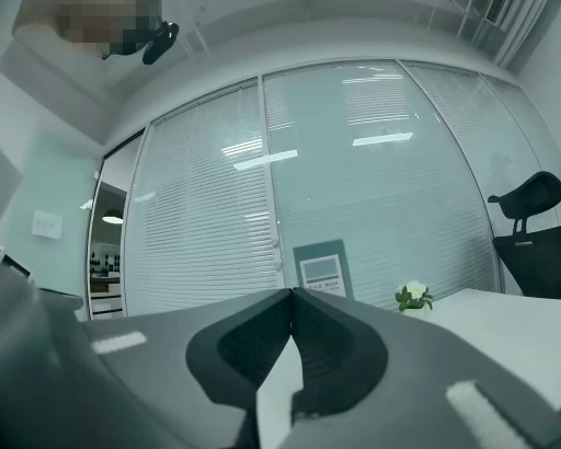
please estimate depth for pixel column 259, row 249
A: 60.0in B: 127.3in C: 28.3in
C
Tell me how far into the scene the folder at pixel column 323, row 267 sits, measured from the camera.
A: 7.1in B: 3.5in
A
I need to know if pixel column 146, row 156 is closer than 30in to the camera.
A: Yes B: No
B
is the plant at pixel column 413, row 297 closer than 11in to the camera
A: Yes B: No
B
Less than 10in from the camera: is that where pixel column 426, row 182 is?
A: No B: Yes
A
Could you estimate how much farther pixel column 364, row 128 is from the camera than pixel column 410, row 301?
A: 6.0in B: 3.1in C: 22.6in D: 11.6in
D
